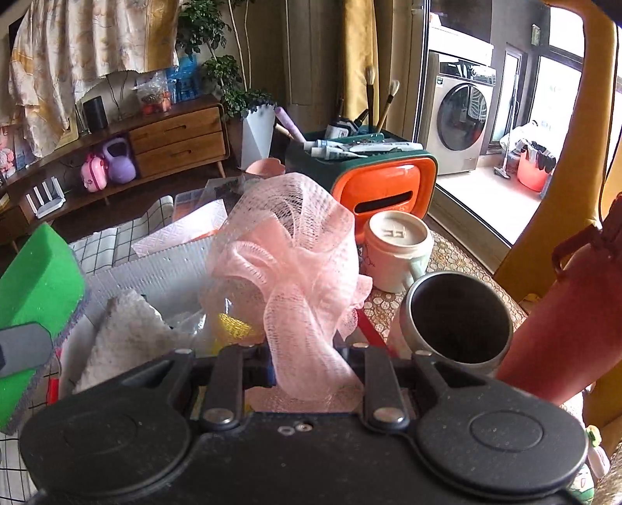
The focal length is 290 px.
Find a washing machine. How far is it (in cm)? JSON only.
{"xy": [463, 117], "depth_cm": 140.7}
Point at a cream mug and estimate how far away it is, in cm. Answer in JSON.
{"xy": [397, 249], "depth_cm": 28.8}
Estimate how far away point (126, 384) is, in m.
0.065
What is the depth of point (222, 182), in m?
0.447
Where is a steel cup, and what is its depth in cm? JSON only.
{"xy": [459, 319], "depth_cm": 20.0}
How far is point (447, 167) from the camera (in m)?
1.605
